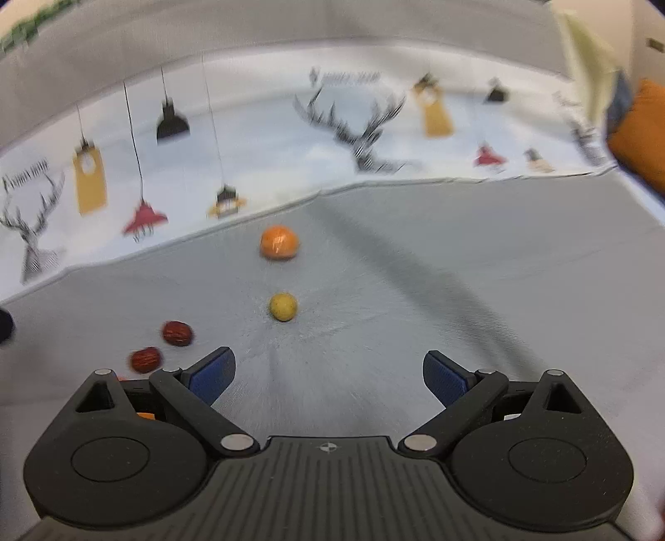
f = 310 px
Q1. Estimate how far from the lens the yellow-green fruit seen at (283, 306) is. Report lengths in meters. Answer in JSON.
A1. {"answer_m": 0.279}

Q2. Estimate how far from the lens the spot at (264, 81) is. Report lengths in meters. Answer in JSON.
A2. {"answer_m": 0.410}

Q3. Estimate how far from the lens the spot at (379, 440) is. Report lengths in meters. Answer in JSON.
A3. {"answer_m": 0.059}

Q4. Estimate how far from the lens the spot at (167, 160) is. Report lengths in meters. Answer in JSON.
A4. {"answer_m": 0.418}

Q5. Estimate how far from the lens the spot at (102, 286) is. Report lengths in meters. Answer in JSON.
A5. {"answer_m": 0.323}

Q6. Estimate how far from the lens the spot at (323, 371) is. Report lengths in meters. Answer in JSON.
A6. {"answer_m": 0.244}

